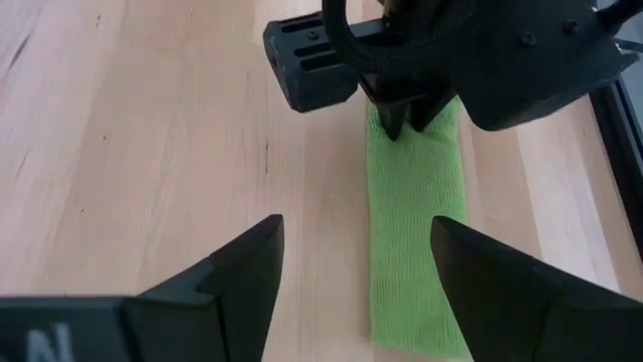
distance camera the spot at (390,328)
Roughly 8.0 in
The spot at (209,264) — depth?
Roughly 2.8 in
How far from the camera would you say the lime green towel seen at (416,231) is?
Roughly 8.8 in
